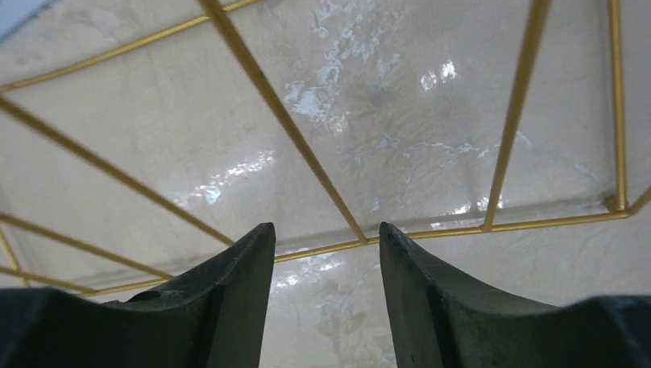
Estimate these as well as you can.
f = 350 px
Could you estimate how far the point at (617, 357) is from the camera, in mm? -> That's 33 millimeters.
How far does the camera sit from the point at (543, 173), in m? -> The camera is 0.234 meters from the point at (543, 173).
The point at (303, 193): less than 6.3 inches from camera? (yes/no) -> no
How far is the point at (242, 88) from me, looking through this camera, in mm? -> 258 millimeters from the camera.
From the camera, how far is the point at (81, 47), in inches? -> Roughly 10.7 inches from the viewpoint.
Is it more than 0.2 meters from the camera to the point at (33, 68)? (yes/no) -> yes
